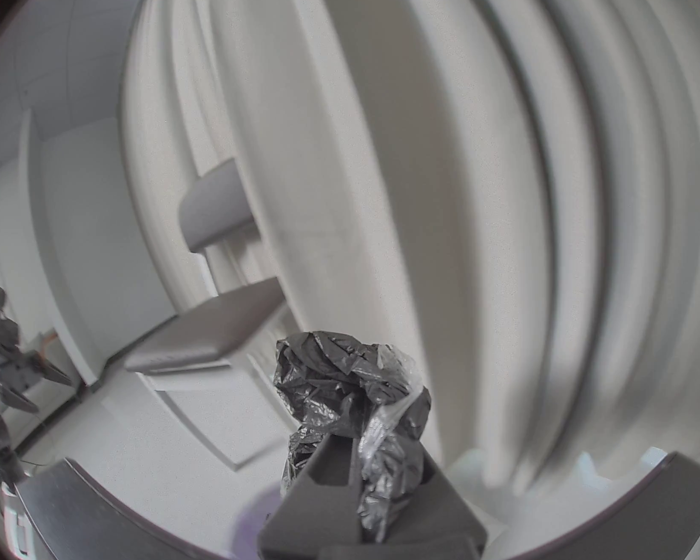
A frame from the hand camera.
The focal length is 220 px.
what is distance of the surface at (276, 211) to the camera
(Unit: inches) approximately 12.5 inches
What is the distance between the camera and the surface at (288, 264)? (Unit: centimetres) approximately 34.5 centimetres
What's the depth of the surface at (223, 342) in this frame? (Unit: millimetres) approximately 287 millimetres
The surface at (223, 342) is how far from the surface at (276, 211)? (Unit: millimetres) approximately 206 millimetres
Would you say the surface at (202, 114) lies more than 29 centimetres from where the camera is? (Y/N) Y
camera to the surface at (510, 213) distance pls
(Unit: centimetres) approximately 12.7 centimetres
